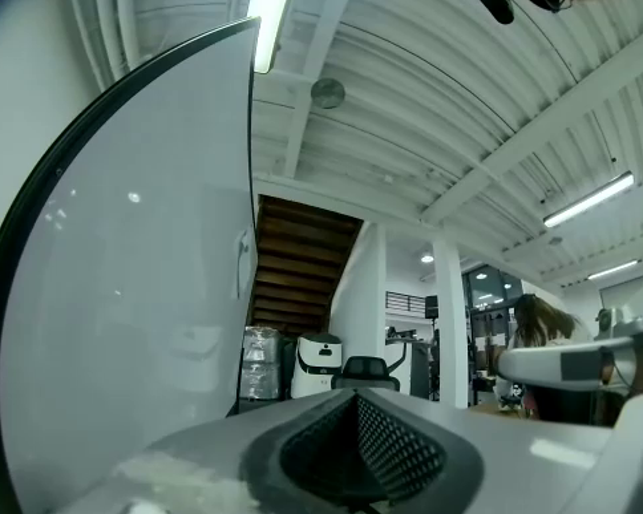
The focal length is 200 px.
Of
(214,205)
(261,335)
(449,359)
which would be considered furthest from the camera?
(261,335)

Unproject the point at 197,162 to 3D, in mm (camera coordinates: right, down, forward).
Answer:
(-197, -152, 288)

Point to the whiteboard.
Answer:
(132, 339)

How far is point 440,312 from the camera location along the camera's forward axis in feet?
6.600

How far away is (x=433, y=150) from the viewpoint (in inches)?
62.84

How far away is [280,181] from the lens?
192.0 centimetres

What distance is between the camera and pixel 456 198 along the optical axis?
1846mm

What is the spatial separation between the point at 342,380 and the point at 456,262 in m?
1.937

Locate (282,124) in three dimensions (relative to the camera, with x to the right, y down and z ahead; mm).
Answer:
(-357, -1155, 1618)

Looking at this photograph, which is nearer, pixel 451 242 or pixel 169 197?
pixel 169 197

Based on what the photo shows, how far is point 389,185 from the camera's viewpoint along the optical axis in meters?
2.062

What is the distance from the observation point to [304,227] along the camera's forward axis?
2563 mm

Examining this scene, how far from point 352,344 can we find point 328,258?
1192mm

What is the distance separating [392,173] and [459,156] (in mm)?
671

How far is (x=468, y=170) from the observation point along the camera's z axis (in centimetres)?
167.3

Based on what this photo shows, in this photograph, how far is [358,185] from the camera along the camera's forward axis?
2121 millimetres

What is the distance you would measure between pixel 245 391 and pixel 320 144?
8.648ft

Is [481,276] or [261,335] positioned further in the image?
[481,276]
